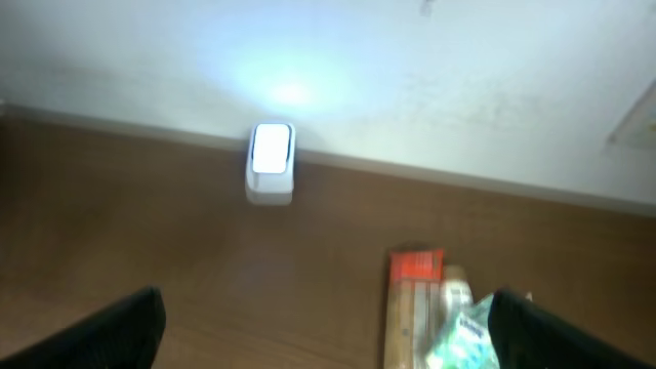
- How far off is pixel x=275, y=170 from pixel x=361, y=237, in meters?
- 0.201 m
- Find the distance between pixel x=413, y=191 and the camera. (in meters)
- 0.674 m
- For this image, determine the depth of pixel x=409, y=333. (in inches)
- 17.3 in
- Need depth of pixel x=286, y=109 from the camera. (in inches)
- 26.7 in
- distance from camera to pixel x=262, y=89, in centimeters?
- 65.8 cm
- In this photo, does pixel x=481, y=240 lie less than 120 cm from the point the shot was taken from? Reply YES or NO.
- YES
